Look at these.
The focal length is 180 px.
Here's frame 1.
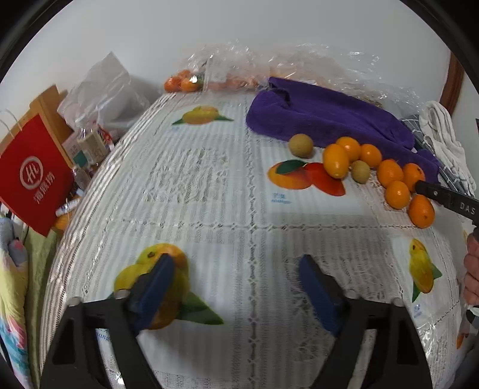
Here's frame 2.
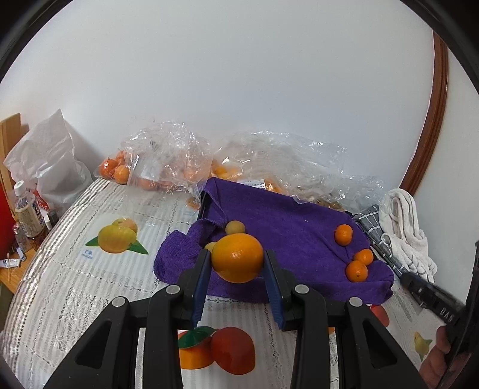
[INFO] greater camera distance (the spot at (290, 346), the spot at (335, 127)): spot at (335, 127)
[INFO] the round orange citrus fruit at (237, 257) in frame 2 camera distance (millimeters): 110
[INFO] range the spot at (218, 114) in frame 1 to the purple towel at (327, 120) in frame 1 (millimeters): 156
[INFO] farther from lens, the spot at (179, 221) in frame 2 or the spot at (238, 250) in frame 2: spot at (179, 221) in frame 2
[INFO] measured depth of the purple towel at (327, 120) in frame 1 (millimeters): 185
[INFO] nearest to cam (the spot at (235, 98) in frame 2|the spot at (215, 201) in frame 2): spot at (215, 201) in frame 2
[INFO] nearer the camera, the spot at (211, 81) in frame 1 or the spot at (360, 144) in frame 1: spot at (360, 144) in frame 1
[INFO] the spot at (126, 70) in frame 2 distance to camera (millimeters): 273
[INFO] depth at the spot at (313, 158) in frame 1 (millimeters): 194
